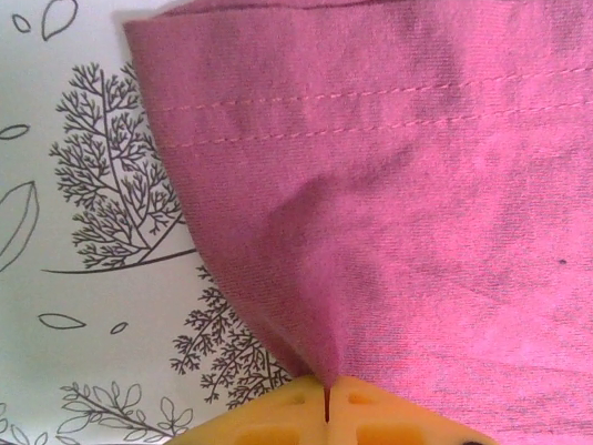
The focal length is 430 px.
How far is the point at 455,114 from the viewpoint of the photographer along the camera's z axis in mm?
82

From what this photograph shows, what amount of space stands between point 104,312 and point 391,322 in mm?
59

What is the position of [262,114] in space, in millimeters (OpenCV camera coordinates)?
(-6, -20, 81)

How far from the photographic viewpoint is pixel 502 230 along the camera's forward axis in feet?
0.28

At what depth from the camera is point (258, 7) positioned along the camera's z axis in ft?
0.26

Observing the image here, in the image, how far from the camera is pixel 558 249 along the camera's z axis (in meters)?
0.09

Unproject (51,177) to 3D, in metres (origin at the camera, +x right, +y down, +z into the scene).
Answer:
(-0.046, -0.009, 0.084)

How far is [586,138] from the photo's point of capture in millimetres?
84

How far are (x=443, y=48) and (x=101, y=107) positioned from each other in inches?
2.53

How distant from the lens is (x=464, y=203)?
0.09 m

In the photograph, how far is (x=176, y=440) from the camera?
0.07m

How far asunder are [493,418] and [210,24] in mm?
100

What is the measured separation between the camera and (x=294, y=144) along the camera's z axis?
0.08 metres

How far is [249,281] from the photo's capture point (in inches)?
3.39

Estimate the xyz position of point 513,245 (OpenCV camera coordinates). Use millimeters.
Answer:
(45, 5, 86)

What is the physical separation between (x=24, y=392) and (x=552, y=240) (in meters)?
0.11

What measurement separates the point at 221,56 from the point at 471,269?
0.210ft

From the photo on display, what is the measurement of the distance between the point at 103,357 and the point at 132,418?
15 mm
